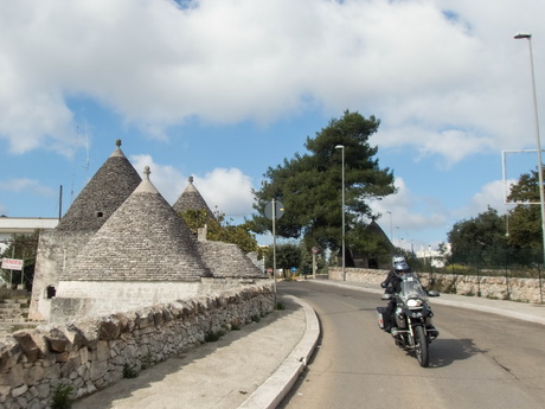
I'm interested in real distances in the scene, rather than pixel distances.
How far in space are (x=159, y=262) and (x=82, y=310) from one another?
130 inches

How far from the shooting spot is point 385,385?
7081 mm

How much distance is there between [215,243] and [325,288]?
1123 cm

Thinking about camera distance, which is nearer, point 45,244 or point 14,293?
point 45,244

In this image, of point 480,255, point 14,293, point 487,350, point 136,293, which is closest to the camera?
point 487,350

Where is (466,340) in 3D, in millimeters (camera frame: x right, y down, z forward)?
(3910, 2761, 11135)

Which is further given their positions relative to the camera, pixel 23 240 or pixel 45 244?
pixel 23 240

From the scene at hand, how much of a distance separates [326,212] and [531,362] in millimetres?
39940

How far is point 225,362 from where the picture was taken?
25.7 ft

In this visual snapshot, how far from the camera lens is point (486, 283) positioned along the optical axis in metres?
23.2

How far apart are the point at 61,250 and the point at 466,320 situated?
20253mm

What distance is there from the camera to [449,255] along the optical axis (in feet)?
92.6

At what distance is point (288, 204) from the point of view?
50.6 m

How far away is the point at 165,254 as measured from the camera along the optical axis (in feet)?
67.5

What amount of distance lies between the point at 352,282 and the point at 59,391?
36.1m

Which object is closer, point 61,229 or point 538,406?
point 538,406

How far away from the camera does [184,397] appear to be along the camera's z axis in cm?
569

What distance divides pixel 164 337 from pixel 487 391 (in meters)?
4.33

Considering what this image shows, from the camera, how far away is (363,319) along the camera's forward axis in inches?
614

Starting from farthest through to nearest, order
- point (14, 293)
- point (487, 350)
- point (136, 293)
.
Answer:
point (14, 293) > point (136, 293) > point (487, 350)

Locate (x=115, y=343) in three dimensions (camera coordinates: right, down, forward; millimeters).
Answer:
(-1879, 1660, 6285)

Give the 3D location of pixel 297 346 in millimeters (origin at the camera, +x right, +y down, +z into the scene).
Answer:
(451, 2570, 9723)

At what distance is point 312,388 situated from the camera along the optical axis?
22.8 feet
